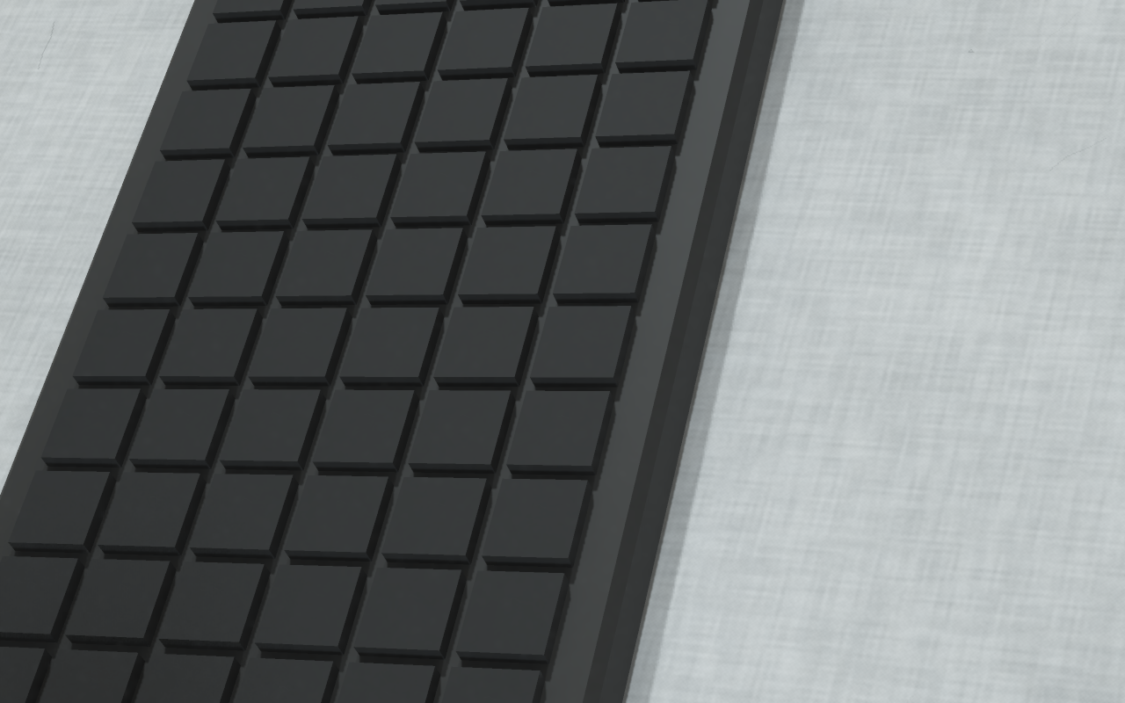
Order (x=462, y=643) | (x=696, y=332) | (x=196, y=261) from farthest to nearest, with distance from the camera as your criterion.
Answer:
1. (x=196, y=261)
2. (x=696, y=332)
3. (x=462, y=643)

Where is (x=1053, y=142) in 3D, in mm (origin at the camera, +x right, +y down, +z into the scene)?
(92, -39, 508)

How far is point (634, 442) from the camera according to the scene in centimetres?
47.6

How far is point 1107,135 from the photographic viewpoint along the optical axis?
1.657ft

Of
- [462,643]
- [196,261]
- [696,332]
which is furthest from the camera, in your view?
[196,261]

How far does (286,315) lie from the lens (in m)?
0.515

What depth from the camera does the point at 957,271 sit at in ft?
1.628

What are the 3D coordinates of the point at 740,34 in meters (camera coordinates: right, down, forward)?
(0.035, -0.062, 0.529)

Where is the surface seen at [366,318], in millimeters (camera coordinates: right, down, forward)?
(-37, -6, 509)

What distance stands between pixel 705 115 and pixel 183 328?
0.108 m

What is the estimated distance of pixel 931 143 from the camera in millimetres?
517

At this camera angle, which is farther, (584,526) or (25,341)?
(25,341)

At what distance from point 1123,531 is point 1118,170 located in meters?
0.079

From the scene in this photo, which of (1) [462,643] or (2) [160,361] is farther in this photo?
(2) [160,361]

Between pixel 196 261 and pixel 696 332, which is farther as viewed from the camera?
pixel 196 261

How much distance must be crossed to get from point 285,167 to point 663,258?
8.6 centimetres

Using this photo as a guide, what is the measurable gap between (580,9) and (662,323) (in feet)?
0.273

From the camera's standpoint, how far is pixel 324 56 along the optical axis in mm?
557

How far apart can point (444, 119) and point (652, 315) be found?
70 millimetres

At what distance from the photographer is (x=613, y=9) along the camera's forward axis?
0.540 metres

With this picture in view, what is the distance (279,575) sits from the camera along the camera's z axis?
478 mm

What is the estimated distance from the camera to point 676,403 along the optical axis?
0.486 m

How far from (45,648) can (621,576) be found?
0.107m
